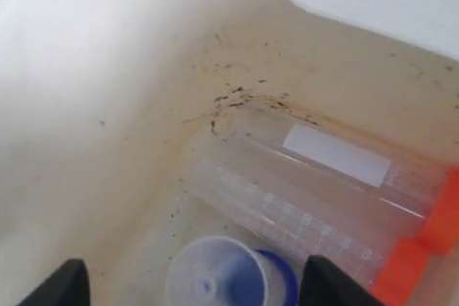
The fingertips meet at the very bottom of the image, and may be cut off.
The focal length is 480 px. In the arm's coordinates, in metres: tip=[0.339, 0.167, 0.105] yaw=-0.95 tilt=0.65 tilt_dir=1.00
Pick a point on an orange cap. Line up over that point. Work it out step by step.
Orange cap: pixel (450, 216)
Where the gripper would land: (253, 287)
Gap right in the image ~ 0.083 m
Gap up in the image ~ 0.030 m
Image right, in the arm's axes = (cos(yaw), sin(yaw)) = (cos(-0.95), sin(-0.95)) = (0.582, -0.813)
Image up, in the arm's axes = (-sin(yaw), cos(yaw)) = (0.813, 0.582)
Move = gap right * image right + gap up * image up = 0.083 * (0.582, -0.813) + 0.030 * (0.813, 0.582) = (0.073, -0.050) m
New position = tip + move = (0.339, 0.167) + (0.073, -0.050) = (0.412, 0.117) m
Distance to move = sqrt(0.073**2 + (-0.050)**2) = 0.088 m
Already lined up (within 0.02 m)? 0.088 >= 0.02, so no
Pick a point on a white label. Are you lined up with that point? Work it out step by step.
White label: pixel (362, 165)
Where the gripper would land: (253, 287)
Gap right in the image ~ 0.052 m
Gap up in the image ~ 0.057 m
Image right, in the arm's axes = (cos(yaw), sin(yaw)) = (cos(-0.95), sin(-0.95)) = (0.582, -0.813)
Image up, in the arm's axes = (-sin(yaw), cos(yaw)) = (0.813, 0.582)
Move = gap right * image right + gap up * image up = 0.052 * (0.582, -0.813) + 0.057 * (0.813, 0.582) = (0.077, -0.009) m
New position = tip + move = (0.339, 0.167) + (0.077, -0.009) = (0.416, 0.158) m
Distance to move = sqrt(0.077**2 + (-0.009)**2) = 0.078 m
Lined up (within 0.02 m)? 0.078 >= 0.02, so no
